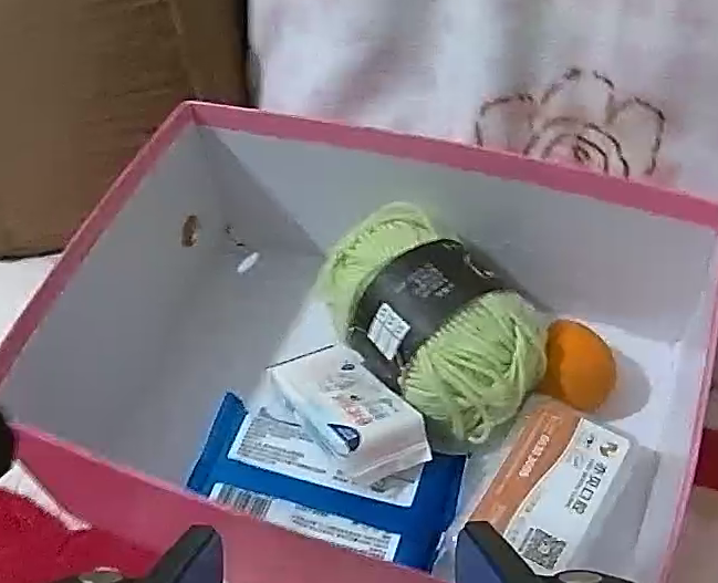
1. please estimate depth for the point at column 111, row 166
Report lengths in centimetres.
47.1
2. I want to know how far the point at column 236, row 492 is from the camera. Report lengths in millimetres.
371
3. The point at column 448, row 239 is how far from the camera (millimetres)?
409
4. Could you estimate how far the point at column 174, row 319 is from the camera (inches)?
18.5
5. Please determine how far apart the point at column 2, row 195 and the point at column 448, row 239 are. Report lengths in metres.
0.283
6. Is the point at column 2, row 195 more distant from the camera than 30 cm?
yes
